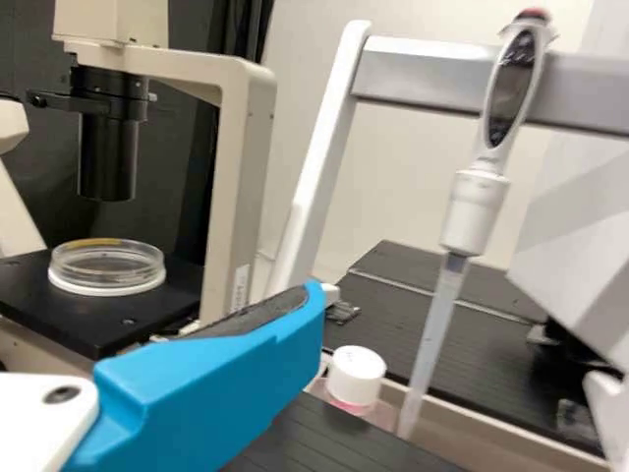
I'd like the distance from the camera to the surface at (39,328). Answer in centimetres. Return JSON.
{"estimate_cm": 34.0}

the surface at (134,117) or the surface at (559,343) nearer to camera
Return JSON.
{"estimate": "surface at (134,117)"}

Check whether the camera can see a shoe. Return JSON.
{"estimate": false}

